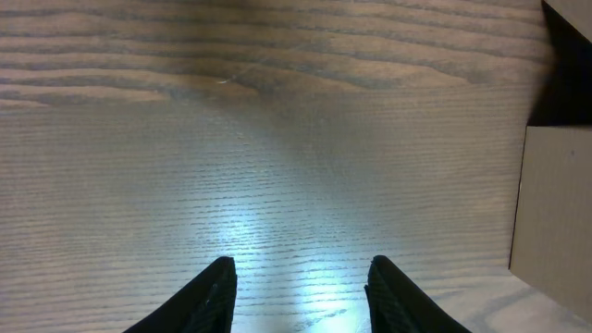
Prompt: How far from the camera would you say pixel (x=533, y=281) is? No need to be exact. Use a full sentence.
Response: The scene depth at pixel (x=533, y=281) is 0.25 meters.

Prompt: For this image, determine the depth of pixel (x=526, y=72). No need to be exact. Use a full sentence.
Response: The depth of pixel (x=526, y=72) is 0.24 meters.

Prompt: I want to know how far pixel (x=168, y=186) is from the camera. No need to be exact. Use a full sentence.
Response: The range from the camera to pixel (x=168, y=186) is 0.21 meters.

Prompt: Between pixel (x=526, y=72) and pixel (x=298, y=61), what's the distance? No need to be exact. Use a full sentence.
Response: The Euclidean distance from pixel (x=526, y=72) to pixel (x=298, y=61) measures 0.18 meters.

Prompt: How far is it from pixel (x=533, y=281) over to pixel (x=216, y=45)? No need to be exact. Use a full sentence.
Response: The real-world distance between pixel (x=533, y=281) and pixel (x=216, y=45) is approximately 0.31 meters.

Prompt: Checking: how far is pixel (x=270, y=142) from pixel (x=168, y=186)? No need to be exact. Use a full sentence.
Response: The segment joining pixel (x=270, y=142) and pixel (x=168, y=186) has a length of 0.08 meters.

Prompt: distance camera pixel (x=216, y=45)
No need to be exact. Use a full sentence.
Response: Looking through the camera, pixel (x=216, y=45) is about 0.20 meters away.

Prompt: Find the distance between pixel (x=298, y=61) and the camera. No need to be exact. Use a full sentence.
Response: The distance between the lens and pixel (x=298, y=61) is 0.21 meters.

